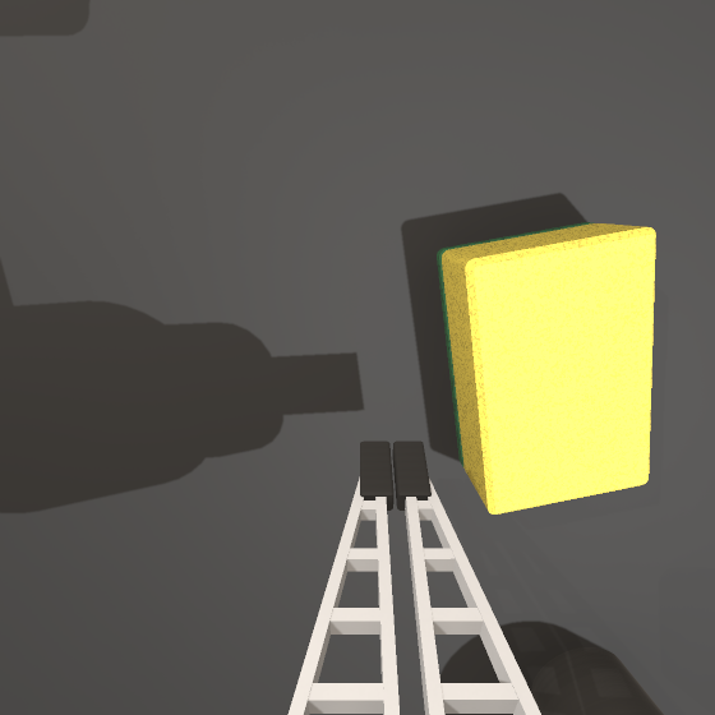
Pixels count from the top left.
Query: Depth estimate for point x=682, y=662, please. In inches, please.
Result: 10.0
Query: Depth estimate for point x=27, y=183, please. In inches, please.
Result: 6.2
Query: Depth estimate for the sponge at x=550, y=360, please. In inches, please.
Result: 6.0
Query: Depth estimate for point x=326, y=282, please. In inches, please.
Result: 6.9
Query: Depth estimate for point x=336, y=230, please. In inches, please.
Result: 6.7
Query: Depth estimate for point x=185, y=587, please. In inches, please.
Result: 8.3
